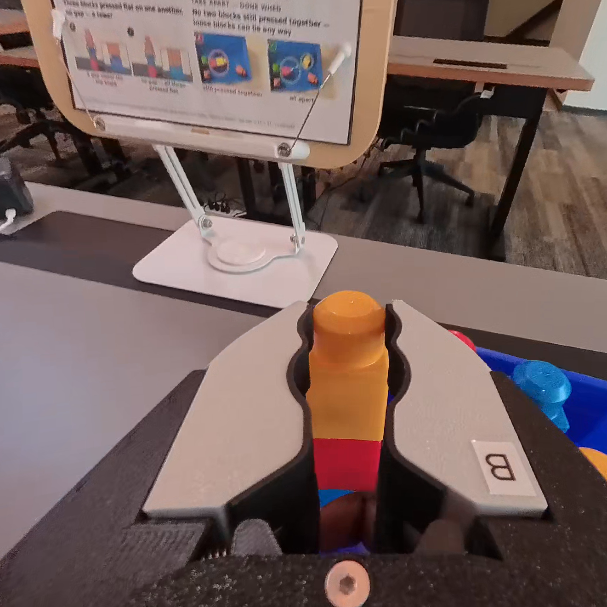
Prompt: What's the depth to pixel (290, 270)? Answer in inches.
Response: 18.6

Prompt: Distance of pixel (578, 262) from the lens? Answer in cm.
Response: 163.2

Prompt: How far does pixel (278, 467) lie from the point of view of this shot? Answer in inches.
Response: 2.7

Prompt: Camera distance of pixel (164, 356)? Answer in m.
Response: 0.377

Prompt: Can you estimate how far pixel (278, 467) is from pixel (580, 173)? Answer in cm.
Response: 320.5

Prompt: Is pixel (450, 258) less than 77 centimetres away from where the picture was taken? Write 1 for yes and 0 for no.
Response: 1

